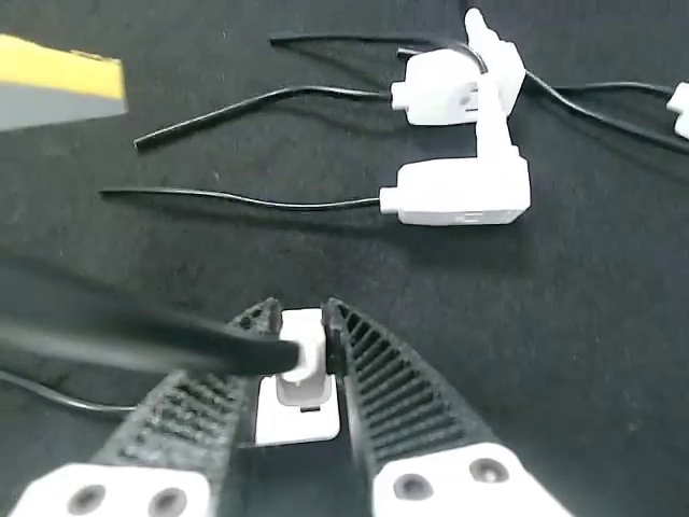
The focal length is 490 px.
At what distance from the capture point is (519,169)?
18.3cm

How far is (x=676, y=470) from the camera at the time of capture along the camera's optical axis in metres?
0.16

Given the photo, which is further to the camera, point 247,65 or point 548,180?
point 247,65

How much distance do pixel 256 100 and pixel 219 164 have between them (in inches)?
1.49

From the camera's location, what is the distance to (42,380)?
0.19 metres

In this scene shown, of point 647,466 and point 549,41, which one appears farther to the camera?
point 549,41

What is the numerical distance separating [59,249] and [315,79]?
0.470ft

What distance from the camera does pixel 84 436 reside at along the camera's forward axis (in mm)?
177

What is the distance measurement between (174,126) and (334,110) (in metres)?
0.08

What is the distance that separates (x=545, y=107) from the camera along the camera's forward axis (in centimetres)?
23.1

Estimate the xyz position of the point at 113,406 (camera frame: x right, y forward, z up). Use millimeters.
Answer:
(-83, 181, -57)

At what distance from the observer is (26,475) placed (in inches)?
6.78

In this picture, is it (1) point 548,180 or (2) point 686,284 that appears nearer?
(2) point 686,284

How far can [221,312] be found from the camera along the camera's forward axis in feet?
0.64

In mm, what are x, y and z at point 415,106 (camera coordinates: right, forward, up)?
(34, 219, 65)

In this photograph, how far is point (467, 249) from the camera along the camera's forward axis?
20.1 cm

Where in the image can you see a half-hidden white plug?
(299, 377)

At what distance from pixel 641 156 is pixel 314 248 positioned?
14.9cm
